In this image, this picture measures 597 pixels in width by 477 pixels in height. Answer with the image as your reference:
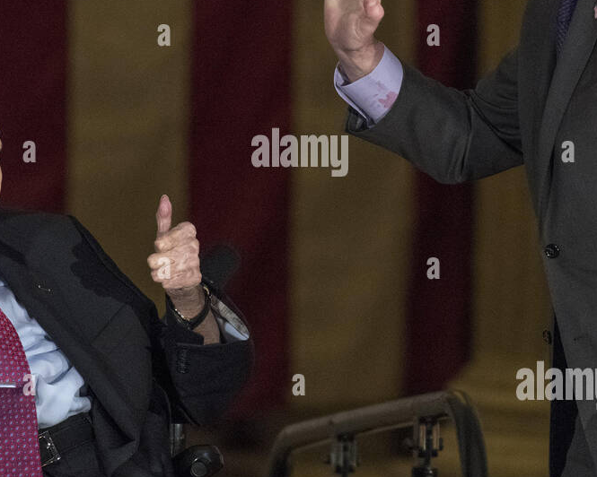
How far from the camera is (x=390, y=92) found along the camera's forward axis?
558 cm

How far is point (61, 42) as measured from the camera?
30.0ft

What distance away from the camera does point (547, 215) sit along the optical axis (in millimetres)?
4941

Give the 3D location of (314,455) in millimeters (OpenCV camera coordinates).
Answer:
(56, 759, 10551)

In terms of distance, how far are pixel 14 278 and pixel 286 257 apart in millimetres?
4200

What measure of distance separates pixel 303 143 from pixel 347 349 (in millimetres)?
686

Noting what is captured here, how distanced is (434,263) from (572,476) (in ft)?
16.2

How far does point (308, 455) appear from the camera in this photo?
34.9ft

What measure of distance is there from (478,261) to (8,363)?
4828mm

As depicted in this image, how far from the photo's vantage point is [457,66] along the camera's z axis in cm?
996

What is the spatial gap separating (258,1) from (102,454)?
432 centimetres

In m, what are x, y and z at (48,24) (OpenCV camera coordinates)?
(-0.75, -0.64, 9.09)

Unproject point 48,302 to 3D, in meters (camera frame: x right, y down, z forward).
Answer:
(-0.46, 0.12, 5.55)

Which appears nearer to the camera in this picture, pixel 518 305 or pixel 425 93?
pixel 425 93

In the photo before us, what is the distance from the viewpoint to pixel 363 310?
389 inches

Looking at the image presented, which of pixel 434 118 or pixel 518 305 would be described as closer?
pixel 434 118

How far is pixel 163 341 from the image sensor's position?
560cm

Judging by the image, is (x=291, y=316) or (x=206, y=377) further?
(x=291, y=316)

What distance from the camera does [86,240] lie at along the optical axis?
5931 mm

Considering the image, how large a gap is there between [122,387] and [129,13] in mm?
4003

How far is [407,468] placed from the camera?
9981 mm
